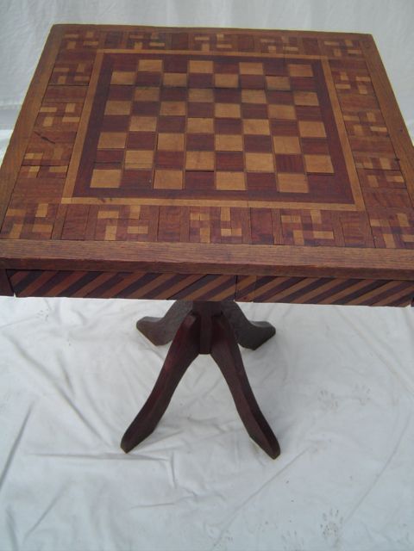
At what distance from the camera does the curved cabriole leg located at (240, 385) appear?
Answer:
Close to 1781 millimetres.
